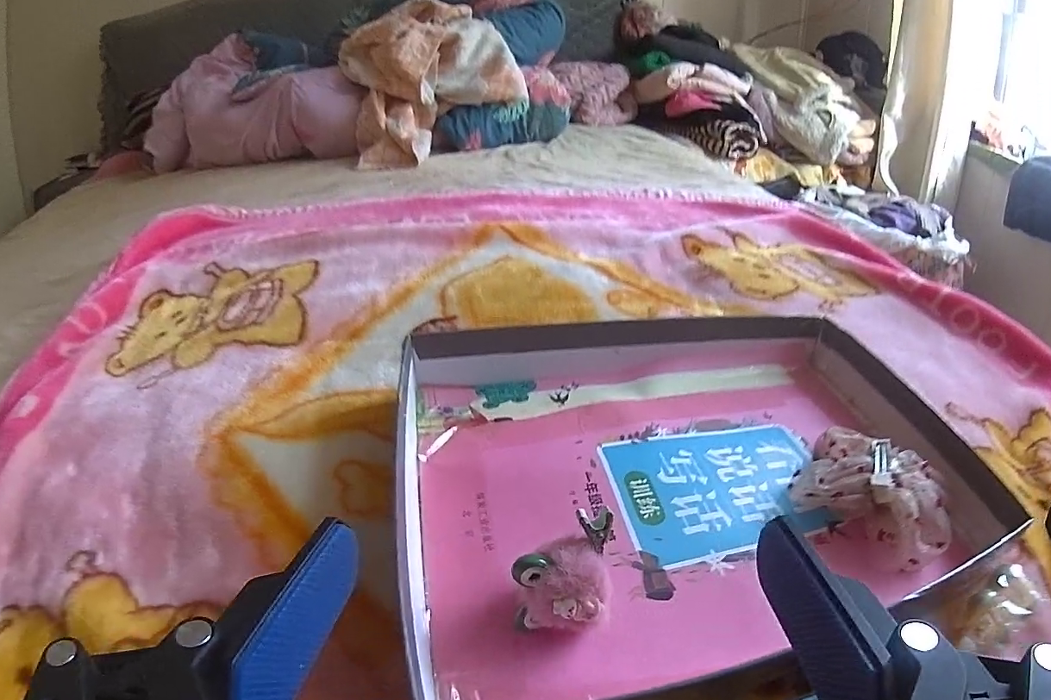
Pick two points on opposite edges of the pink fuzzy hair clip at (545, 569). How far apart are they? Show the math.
Real size ≈ 3.4 cm
Endpoints: (511, 571), (606, 567)
Apparent size = √((606 - 511)² + (571 - 567)²) = 95 px
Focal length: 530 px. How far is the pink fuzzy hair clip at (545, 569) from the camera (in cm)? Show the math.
Depth = focal length · real size / apparent size = 530 · 3.4 / 95 = 19.0 cm
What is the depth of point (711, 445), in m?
0.286
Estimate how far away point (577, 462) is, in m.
0.273
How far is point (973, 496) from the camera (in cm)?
22.9
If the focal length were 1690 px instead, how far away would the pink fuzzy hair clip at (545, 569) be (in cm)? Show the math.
Depth = focal length · real size / apparent size = 1690 · 3.4 / 95 = 60.5 cm
